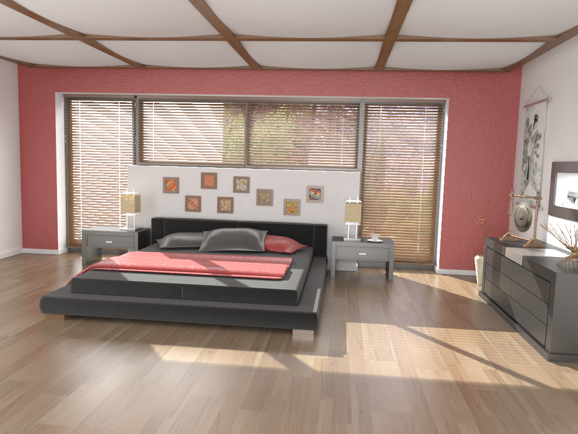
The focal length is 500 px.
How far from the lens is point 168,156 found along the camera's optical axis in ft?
21.3

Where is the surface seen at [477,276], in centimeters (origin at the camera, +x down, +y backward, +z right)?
(66, -558, 210)

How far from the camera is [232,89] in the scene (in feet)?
20.2

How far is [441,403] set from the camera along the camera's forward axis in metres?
2.74

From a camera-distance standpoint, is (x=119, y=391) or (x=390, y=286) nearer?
(x=119, y=391)

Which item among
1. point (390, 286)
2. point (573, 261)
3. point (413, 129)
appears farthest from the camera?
point (413, 129)

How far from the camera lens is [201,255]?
16.4 feet

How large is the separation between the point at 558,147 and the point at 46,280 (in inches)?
207

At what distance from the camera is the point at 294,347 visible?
11.5 feet

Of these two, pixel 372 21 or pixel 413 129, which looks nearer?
pixel 372 21

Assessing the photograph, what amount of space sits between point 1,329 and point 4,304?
2.31 feet

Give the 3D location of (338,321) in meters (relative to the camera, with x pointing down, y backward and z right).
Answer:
(0.86, -4.11, 0.41)

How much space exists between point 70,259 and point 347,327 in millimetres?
3974

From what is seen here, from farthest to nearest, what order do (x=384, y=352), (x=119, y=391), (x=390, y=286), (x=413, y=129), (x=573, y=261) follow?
(x=413, y=129)
(x=390, y=286)
(x=573, y=261)
(x=384, y=352)
(x=119, y=391)

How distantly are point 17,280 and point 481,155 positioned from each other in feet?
17.5

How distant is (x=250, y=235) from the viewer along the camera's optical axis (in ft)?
17.9

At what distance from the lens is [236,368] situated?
3.13 metres

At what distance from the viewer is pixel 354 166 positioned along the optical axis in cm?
627

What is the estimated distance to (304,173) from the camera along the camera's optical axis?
239 inches

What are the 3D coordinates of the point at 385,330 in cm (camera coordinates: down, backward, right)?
(89, -394, 76)

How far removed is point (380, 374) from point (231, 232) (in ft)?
9.22

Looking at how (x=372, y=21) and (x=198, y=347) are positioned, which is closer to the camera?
(x=198, y=347)

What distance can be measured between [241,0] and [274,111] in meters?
2.97
